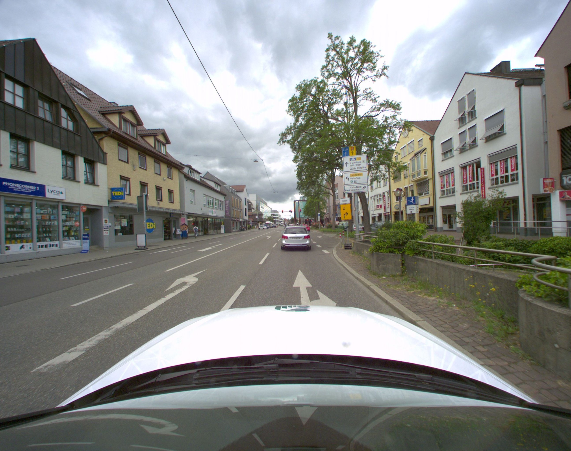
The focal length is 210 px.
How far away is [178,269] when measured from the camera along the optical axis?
743cm

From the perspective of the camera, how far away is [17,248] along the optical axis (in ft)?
35.0

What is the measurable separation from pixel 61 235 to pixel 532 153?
3268cm

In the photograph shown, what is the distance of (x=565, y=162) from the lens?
12.1 m

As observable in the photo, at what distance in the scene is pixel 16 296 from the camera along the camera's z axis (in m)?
4.96

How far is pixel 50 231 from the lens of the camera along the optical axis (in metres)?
12.6

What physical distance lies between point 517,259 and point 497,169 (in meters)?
11.9

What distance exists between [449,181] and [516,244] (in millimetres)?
14154

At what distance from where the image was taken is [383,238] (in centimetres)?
625

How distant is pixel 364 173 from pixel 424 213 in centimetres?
2513

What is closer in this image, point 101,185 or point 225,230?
point 101,185

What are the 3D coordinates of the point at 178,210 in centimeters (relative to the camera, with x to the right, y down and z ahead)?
(-1351, -168, 2605)

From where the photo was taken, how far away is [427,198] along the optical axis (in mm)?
27977

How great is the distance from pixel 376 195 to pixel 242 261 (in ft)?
131

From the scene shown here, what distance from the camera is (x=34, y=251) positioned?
1129 centimetres

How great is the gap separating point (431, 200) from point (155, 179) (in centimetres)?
3226

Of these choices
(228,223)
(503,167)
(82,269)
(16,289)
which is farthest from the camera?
(228,223)

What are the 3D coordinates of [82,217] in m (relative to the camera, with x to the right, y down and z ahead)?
(-13.60, -0.46, 14.05)

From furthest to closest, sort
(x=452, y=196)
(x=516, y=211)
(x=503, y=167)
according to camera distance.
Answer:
(x=452, y=196), (x=516, y=211), (x=503, y=167)

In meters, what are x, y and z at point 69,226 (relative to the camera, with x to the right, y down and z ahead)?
(-14.38, 0.16, 13.95)

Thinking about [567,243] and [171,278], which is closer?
[171,278]

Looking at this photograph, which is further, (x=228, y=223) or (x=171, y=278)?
(x=228, y=223)

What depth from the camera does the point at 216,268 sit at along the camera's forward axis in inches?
300
